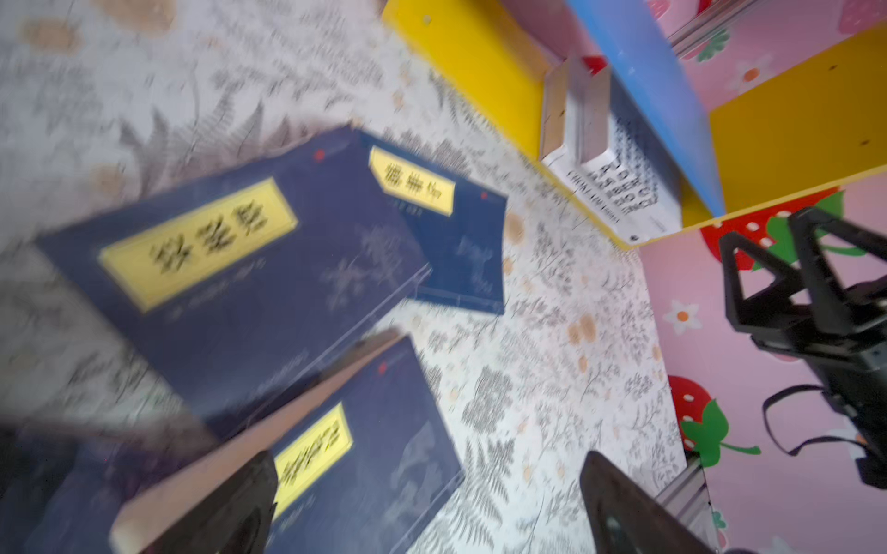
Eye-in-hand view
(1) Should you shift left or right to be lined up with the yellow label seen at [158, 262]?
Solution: Left
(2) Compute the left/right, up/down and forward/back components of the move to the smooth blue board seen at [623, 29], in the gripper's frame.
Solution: Right 203 millimetres; up 169 millimetres; forward 334 millimetres
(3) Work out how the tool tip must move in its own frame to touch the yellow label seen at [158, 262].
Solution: Left 134 millimetres; up 30 millimetres; forward 85 millimetres
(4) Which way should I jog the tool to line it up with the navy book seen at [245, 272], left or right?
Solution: Left
